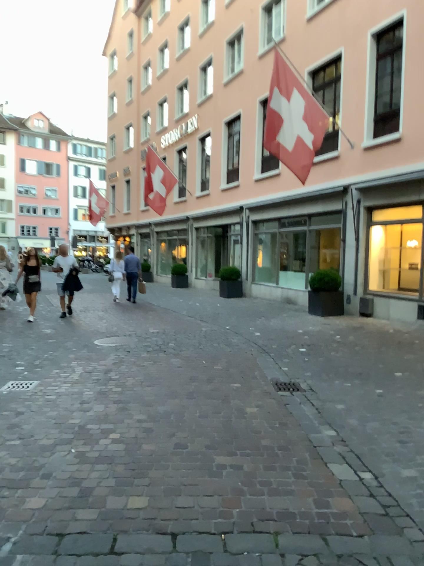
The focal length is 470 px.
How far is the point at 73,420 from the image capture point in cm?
375

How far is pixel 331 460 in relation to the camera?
3.12 meters

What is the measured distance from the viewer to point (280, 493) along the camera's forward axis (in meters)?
2.66

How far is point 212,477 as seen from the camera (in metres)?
2.80

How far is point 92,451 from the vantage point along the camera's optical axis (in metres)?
3.16

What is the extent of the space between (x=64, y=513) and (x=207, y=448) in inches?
42.9

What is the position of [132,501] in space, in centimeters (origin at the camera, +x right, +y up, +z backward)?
(-42, -121, -252)

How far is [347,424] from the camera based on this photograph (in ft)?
12.4

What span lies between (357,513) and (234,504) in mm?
657

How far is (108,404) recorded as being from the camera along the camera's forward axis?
4.16m

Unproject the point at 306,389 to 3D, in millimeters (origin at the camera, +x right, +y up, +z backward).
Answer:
(969, -1134, -4734)

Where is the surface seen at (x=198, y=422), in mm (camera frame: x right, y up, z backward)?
(-99, -1161, -3740)

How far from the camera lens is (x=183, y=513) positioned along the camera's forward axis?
2.43m

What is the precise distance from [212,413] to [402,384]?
2137 mm

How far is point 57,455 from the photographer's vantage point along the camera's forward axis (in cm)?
308
